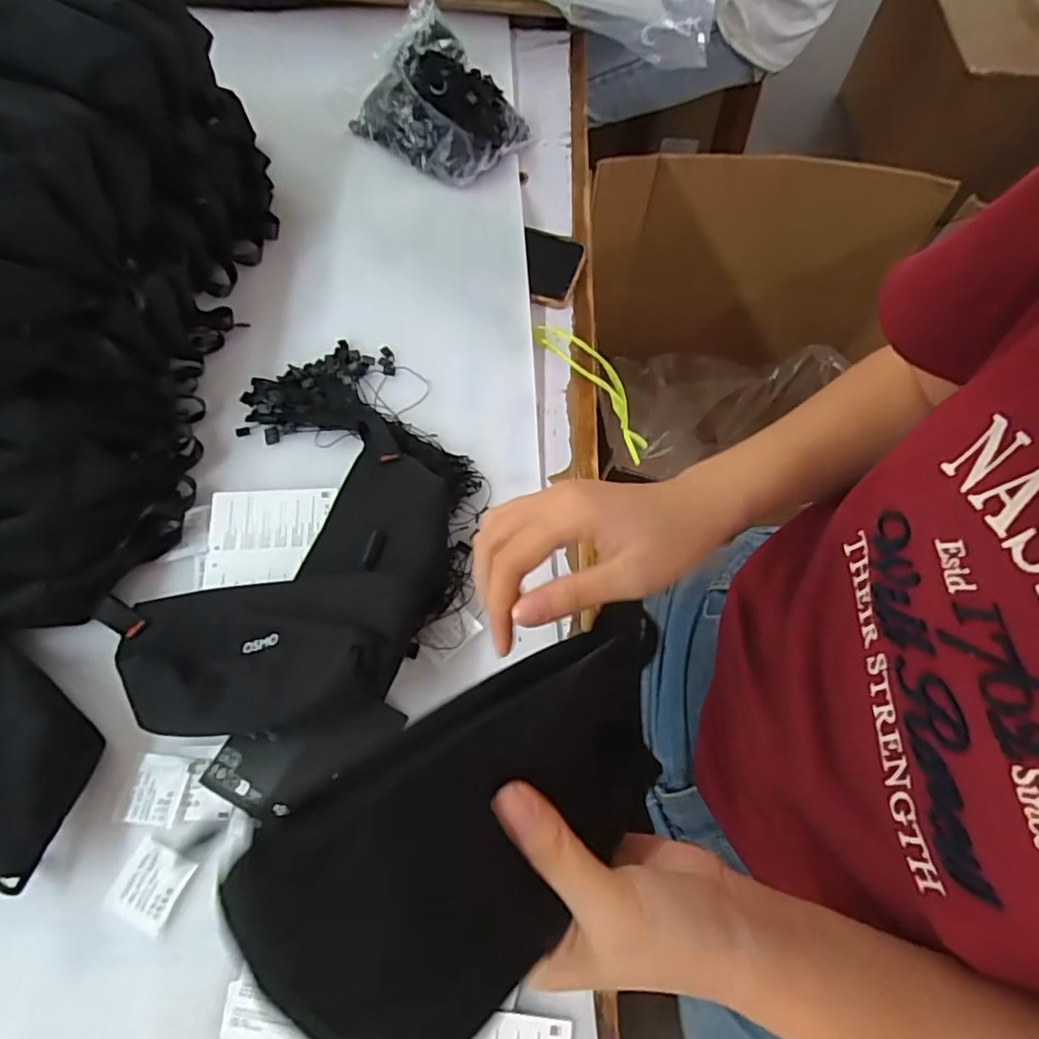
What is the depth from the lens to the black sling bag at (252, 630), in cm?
39.1
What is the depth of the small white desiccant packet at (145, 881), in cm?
34.8
